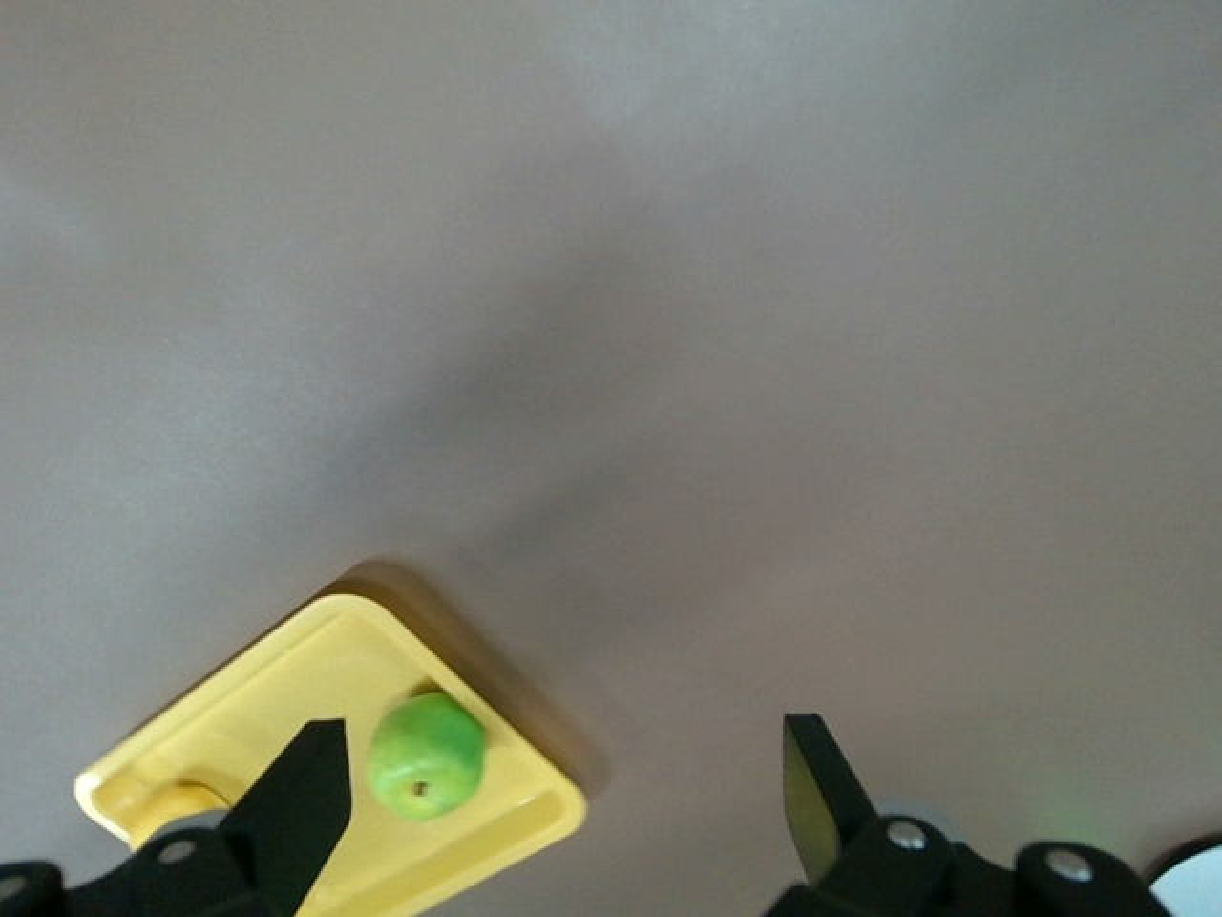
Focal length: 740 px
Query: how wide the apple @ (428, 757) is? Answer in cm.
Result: Approx. 8.2 centimetres
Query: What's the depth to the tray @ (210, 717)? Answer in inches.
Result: Approx. 22.2 inches
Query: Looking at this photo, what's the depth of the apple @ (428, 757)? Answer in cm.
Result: Approx. 49.2 centimetres
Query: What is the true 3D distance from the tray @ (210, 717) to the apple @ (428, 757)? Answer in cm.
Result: Approx. 20.0 centimetres
